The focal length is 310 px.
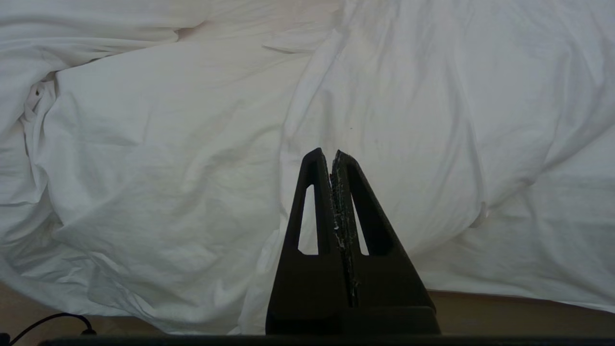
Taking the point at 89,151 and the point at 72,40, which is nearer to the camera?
the point at 89,151

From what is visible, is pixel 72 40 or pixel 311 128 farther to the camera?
pixel 72 40

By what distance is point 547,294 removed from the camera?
1.580ft

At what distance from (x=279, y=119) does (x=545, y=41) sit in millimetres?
349

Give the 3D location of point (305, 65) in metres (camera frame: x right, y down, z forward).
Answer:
(-0.005, -0.169, 0.479)

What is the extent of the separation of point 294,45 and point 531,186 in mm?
441

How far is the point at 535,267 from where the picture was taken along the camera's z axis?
44.9 centimetres

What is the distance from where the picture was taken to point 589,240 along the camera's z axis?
1.356 ft

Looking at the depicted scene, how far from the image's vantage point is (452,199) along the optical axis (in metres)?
0.347

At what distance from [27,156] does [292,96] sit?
1.173ft

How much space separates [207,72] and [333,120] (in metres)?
0.226

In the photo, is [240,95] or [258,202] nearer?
[258,202]

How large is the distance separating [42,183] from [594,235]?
73.7 cm

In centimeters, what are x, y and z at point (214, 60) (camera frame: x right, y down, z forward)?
(-15.4, -18.5, 50.0)

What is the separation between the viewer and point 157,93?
0.435 m

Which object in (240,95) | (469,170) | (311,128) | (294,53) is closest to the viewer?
(469,170)

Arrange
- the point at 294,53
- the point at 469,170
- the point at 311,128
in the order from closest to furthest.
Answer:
the point at 469,170 < the point at 311,128 < the point at 294,53

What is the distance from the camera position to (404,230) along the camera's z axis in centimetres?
34.9

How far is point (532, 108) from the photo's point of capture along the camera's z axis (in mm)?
351

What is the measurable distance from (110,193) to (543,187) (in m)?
0.567

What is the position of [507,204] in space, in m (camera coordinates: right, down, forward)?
(0.263, 0.041, 0.406)

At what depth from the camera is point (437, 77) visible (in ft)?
1.225

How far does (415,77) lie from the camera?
37.9 cm
